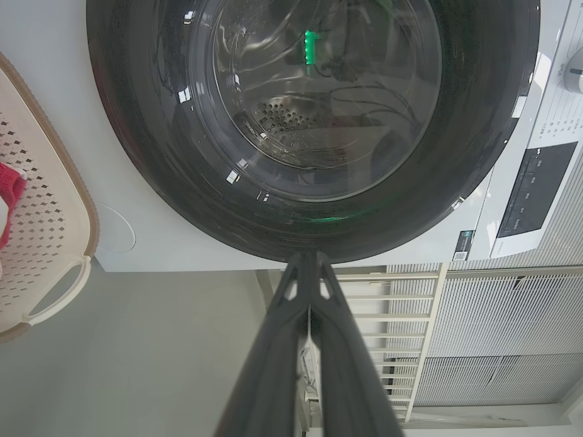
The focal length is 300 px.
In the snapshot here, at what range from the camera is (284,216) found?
411mm

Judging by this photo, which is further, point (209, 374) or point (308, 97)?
point (209, 374)

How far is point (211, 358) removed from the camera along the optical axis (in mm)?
1024

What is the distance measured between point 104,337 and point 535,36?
767 millimetres

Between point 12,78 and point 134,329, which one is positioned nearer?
point 12,78

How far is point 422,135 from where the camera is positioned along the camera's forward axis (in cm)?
34.0

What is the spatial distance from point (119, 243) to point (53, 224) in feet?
0.362

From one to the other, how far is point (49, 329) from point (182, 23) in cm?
47.8

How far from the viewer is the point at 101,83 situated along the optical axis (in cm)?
31.6

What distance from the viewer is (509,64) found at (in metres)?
0.257

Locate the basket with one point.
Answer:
[59, 292]

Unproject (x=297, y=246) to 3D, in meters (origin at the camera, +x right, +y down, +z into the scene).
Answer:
(0.009, 0.040, 0.418)

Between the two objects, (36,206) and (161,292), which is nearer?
(36,206)

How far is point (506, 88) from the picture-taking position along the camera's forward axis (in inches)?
10.69

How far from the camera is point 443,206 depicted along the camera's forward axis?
0.361m

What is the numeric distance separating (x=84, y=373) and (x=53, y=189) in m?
0.340

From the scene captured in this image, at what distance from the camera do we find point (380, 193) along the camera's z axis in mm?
379

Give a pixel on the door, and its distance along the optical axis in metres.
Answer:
(465,158), 0.330 metres

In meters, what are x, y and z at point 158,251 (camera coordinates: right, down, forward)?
(-0.218, 0.055, 0.501)

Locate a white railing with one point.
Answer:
(423, 315)
